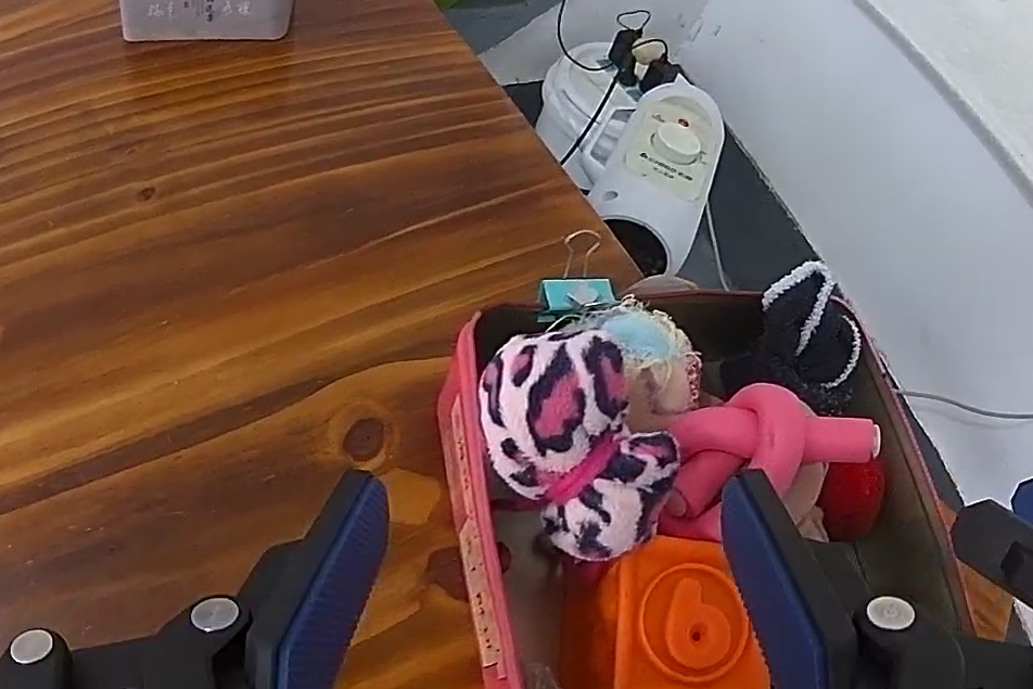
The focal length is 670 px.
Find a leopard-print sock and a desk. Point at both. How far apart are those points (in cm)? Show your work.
Leopard-print sock: pixel (577, 436), depth ~ 17.0 cm
Desk: pixel (165, 306), depth ~ 24.6 cm
Offset across the image ~ 17.2 cm
Depth offset = 24.6 - 17.0 = 7.6 cm
Total distance = sqrt(offset across the image**2 + depth offset**2) = sqrt(17.2**2 + 7.6**2) = 18.8 cm
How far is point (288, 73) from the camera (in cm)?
34.4
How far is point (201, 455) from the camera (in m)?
0.219
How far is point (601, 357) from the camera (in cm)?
16.9
